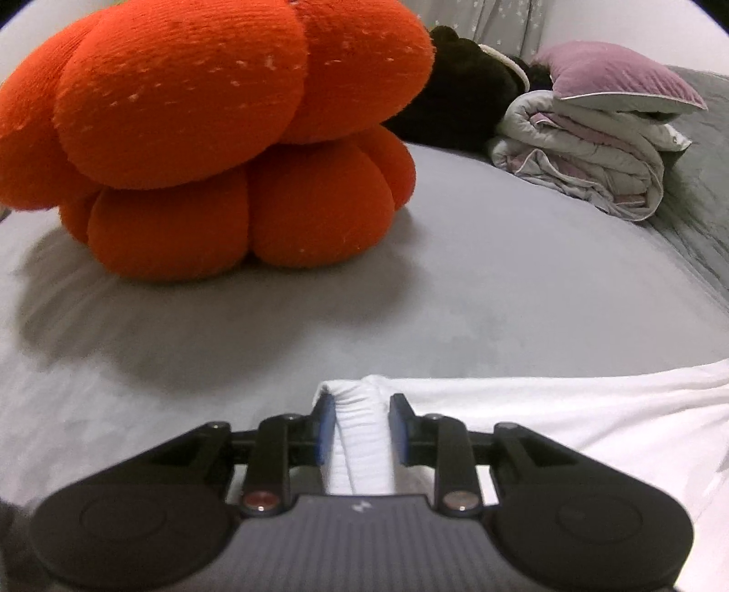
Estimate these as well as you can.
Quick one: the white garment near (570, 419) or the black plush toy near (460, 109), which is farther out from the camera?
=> The black plush toy.
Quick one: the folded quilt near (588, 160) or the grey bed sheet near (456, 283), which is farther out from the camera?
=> The folded quilt.
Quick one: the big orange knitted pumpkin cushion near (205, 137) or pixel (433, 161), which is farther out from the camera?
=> Pixel (433, 161).
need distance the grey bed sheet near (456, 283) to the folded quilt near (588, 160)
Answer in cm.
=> 66.0 cm.
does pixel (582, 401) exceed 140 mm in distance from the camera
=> Yes.
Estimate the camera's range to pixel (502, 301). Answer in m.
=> 0.252 m.
